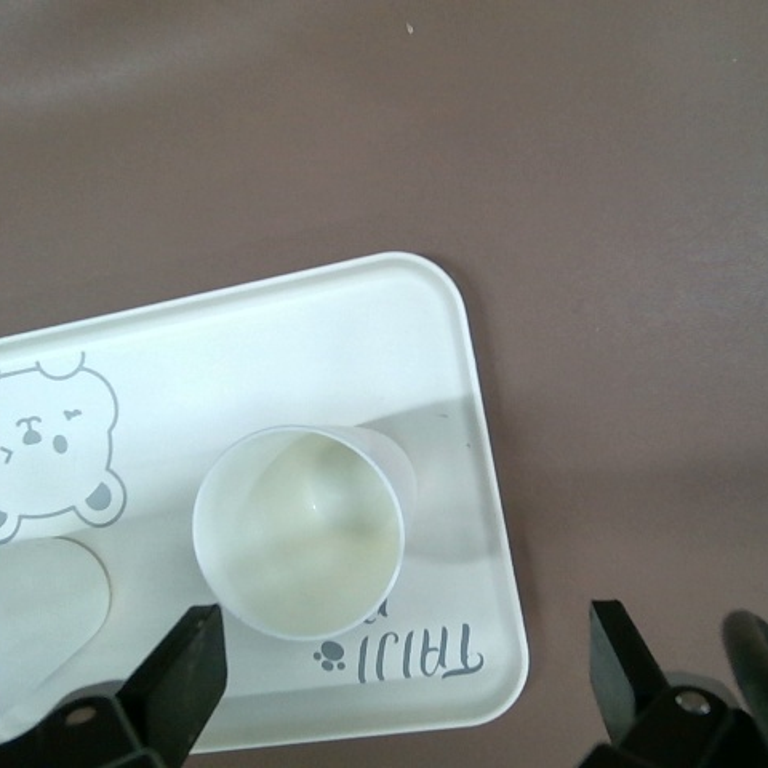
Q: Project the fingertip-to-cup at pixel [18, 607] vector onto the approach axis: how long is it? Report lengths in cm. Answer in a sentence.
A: The approach-axis offset between the TCP and the cup at pixel [18, 607] is 8.6 centimetres.
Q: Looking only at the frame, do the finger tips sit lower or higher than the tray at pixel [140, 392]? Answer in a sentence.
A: In the frame, the finger tips appear lower than the tray at pixel [140, 392].
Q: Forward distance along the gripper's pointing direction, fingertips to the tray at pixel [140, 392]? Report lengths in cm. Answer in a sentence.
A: Only counting the approach direction, the tray is forward of the fingertip plane by 15.3 centimetres.
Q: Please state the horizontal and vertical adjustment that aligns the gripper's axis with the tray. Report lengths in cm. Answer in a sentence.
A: To center the tray on the tool axis, the gripper moves 14.2 centimetres left and 3.9 centimetres up.
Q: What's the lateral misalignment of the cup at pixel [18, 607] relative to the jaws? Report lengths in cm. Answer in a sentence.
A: The off-center distance of the cup at pixel [18, 607] from the gripper centerline is 16.5 centimetres left.
